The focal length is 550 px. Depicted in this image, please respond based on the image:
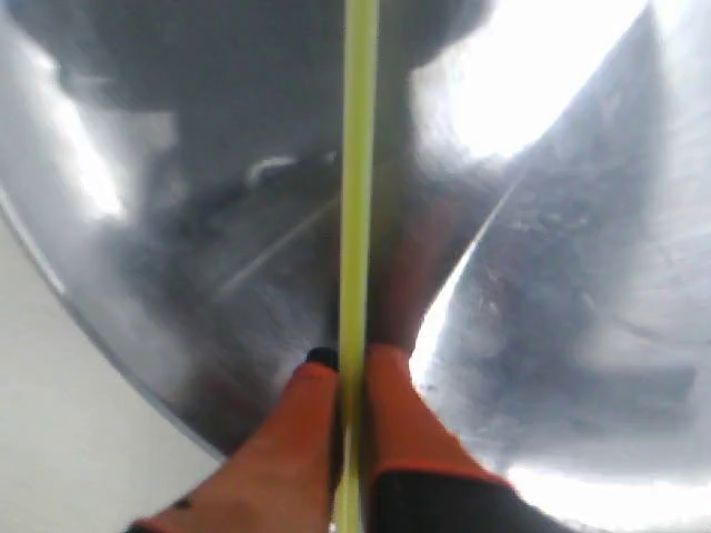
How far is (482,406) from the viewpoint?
0.13m

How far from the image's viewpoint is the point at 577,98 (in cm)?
9.9

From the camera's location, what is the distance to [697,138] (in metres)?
0.10

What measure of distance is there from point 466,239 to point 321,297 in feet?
0.11

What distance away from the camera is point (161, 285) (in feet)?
0.41

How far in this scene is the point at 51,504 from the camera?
17.2 cm

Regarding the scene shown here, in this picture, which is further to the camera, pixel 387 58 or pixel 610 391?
pixel 610 391

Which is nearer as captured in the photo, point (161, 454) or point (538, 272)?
point (538, 272)

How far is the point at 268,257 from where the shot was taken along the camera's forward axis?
12.1 centimetres

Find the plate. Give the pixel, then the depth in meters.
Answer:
[556, 254], 0.112 meters

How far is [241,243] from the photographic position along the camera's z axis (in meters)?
0.12

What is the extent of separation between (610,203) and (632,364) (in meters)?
0.04

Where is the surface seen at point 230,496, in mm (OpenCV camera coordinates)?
(-14, 30, 64)

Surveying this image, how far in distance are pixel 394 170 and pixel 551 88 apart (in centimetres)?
3.2

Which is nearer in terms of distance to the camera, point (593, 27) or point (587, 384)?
point (593, 27)

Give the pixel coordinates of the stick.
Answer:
(359, 178)

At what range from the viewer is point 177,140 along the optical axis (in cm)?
11.2

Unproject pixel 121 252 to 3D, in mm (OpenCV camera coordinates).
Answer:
(-51, 2, 121)

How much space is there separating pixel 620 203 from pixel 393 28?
5.4 centimetres
